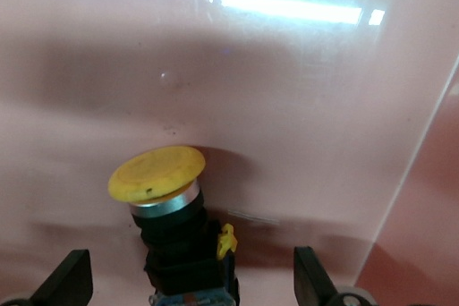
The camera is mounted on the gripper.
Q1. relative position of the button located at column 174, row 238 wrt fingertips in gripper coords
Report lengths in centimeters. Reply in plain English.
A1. The move is 0.6cm to the left, 2.5cm up and 2.8cm back.

